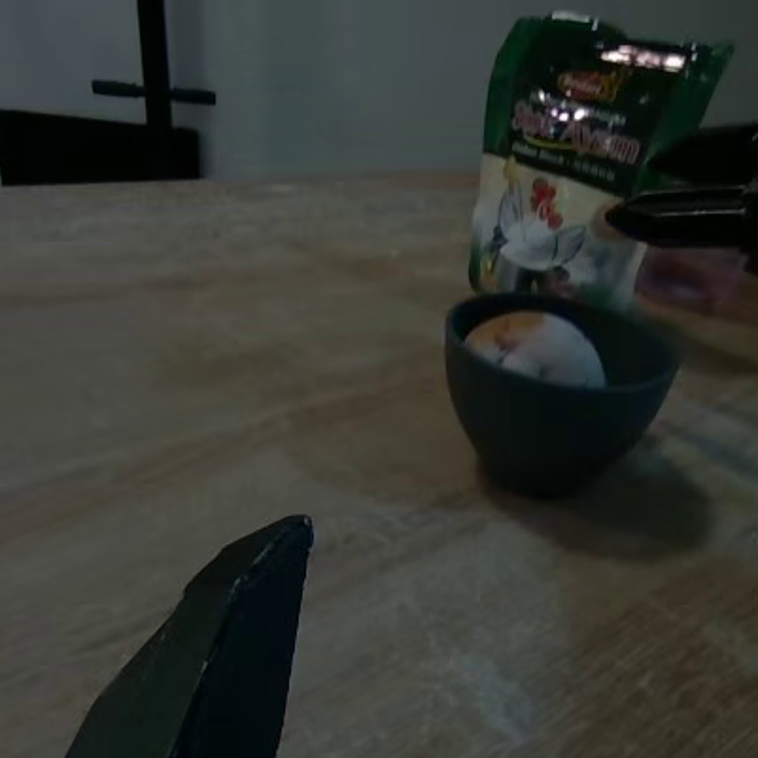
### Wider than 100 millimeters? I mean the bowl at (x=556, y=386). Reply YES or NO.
NO

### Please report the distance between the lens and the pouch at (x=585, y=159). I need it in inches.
18.0 inches from the camera.

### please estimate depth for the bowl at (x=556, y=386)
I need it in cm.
It's 27.4 centimeters away.

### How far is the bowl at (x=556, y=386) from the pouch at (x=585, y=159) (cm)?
roughly 23.8 centimeters

